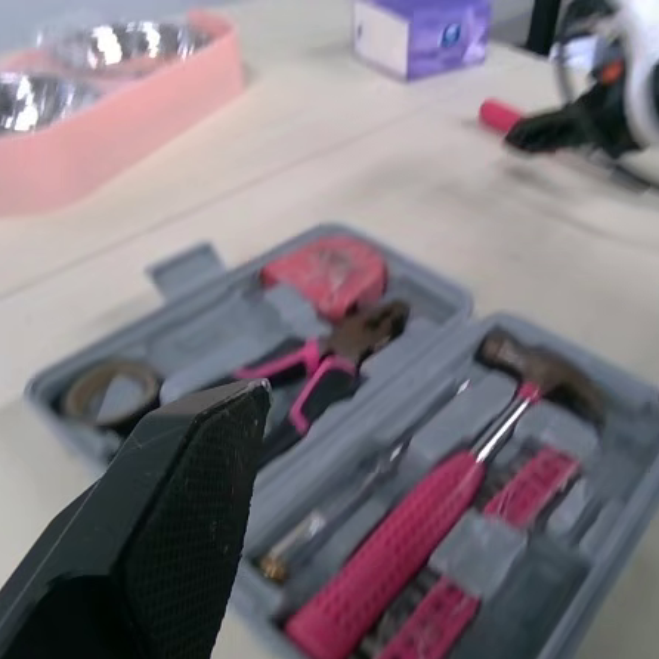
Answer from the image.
**Question:** If the goal is to get the tape roll seen at column 110, row 398 nearer the photo's vertical midline, should I tap its left or right side?
**Answer:** left

**Question:** Where would you grab the tape roll seen at column 110, row 398, its left or right side, to pull it out toward the nearest side edge of the image?
**Answer:** left

**Question:** If the tool case seen at column 537, row 576 were knocked straight sideways toward the closer of the photo's left and right edges, which edge would it head for, left or right?
**Answer:** right

